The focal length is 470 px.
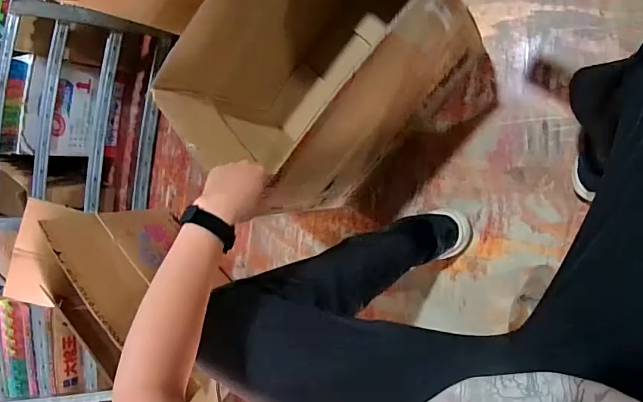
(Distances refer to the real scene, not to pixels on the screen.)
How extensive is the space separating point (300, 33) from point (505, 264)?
25.34 inches

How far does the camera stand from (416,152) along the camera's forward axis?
93.0 centimetres

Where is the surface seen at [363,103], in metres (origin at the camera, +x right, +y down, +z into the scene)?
(0.059, -0.140, 0.653)

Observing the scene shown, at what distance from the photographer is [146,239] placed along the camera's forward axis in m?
1.043

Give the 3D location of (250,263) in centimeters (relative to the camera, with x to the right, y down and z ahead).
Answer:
(-18.1, 15.8, 117.2)

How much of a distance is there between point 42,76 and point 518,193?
1.226 m

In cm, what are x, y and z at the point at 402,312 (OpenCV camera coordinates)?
(16.9, 23.4, 94.5)

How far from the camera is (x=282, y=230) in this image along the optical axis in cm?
110.5

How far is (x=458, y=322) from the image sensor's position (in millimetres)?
909

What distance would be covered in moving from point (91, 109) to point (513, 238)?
3.969 ft

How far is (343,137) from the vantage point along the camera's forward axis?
0.693 metres

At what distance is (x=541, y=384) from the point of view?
13.32 inches

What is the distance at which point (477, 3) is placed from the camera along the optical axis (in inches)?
33.67

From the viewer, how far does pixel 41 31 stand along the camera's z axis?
1065 millimetres

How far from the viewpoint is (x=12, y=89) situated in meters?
1.087
